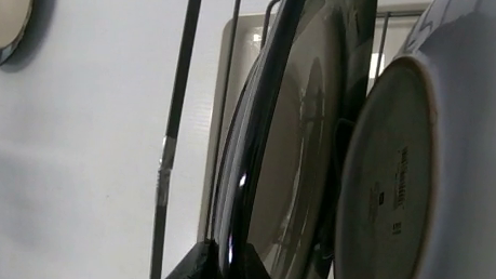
[INFO] lateral correction for the pale plate located at [480, 158]: right
